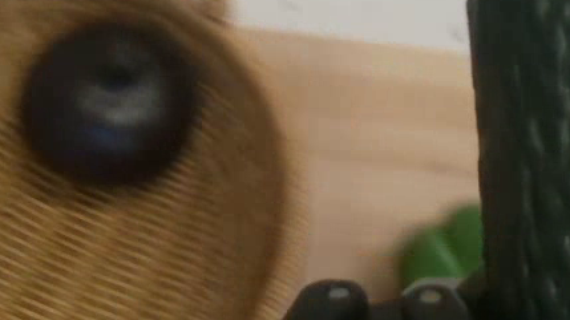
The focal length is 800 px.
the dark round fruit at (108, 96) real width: 7.7 cm.
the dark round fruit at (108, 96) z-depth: 36.7 cm.
